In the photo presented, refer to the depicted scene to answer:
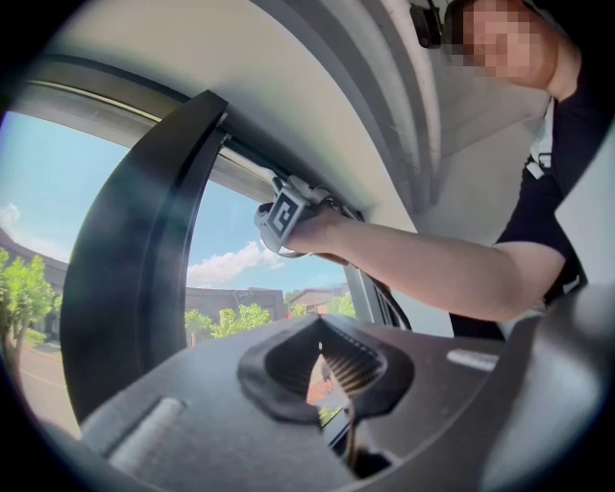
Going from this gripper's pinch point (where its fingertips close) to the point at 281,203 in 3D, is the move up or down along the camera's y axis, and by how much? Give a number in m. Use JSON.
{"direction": "up", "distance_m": 0.100}

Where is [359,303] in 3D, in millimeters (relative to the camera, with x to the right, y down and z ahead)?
(232, 290, 670)

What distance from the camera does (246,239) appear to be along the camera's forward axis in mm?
414

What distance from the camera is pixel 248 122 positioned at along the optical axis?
1.031ft

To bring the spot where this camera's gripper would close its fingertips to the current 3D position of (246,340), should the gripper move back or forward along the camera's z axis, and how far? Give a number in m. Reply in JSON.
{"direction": "back", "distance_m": 0.045}

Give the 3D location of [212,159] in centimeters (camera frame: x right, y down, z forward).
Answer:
(-18.2, -15.5, 20.9)

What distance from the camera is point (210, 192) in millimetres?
352

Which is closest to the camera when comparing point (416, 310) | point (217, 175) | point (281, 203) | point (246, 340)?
point (246, 340)

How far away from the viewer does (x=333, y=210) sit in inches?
7.30

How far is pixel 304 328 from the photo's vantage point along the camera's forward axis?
83 mm

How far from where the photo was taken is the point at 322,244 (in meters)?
0.175

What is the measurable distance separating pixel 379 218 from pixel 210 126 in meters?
0.804

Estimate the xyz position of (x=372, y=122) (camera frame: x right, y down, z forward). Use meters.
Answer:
(0.282, -0.582, 0.535)

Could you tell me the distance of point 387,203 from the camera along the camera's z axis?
74.3cm

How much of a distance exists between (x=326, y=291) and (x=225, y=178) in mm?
567

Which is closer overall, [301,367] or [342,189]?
[301,367]

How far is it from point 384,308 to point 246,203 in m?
0.713

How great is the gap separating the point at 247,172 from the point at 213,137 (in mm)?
172

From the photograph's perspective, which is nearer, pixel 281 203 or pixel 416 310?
pixel 281 203

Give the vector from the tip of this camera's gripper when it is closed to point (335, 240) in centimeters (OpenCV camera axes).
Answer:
(1.9, -5.8, 5.9)

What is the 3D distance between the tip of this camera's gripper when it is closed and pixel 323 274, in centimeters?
53.0

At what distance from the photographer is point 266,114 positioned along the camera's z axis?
31.1 cm

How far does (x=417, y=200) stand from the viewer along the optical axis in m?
1.193

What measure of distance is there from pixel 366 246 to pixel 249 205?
42.4 centimetres

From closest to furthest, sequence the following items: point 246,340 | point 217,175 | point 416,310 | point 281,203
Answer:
point 246,340, point 281,203, point 217,175, point 416,310

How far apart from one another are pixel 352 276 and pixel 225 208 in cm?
63.2

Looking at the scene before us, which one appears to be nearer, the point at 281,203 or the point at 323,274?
the point at 281,203
